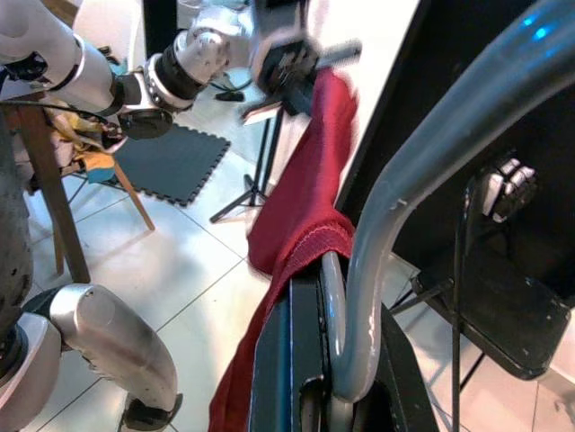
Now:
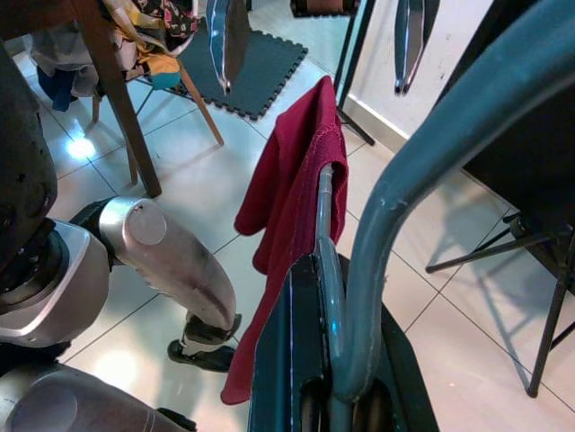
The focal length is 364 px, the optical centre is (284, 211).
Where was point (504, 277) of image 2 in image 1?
[418, 333]
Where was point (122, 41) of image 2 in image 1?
[59, 142]
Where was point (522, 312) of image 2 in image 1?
[437, 363]
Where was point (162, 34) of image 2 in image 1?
[99, 136]
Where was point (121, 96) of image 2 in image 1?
[56, 190]
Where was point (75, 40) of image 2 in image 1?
[11, 140]
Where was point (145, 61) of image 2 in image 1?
[81, 158]
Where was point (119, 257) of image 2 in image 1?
[69, 343]
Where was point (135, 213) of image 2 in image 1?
[86, 299]
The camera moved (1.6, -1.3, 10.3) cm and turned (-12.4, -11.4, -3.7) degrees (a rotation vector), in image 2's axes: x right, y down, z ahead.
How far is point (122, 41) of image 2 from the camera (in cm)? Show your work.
Same point in image 1: (59, 142)
Lens distortion: small
Without the rotation = (59, 142) rotated by (12.4, 11.4, 3.7) degrees = (145, 54)
Disparity in x = 145 − 122 = 23 px
Pixels from centre = 145 − 284 = -139 px
Depth = (focal length × move right − pixels from centre × move ahead) / disparity = (364 × 1.6 − (-139) × 10.3) / 23 = (582.4 − (-1431.7)) / 23 = 2014.1 / 23 = 87.6 cm
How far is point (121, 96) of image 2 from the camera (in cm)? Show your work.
Same point in image 1: (56, 190)
Lens distortion: small
Without the rotation = (56, 190) rotated by (12.4, 11.4, 3.7) degrees = (144, 103)
Disparity in x = 144 − 121 = 23 px
Pixels from centre = 144 − 284 = -140 px
Depth = (focal length × move right − pixels from centre × move ahead) / disparity = (364 × 1.6 − (-140) × 10.3) / 23 = (582.4 − (-1442)) / 23 = 2024.4 / 23 = 88.0 cm
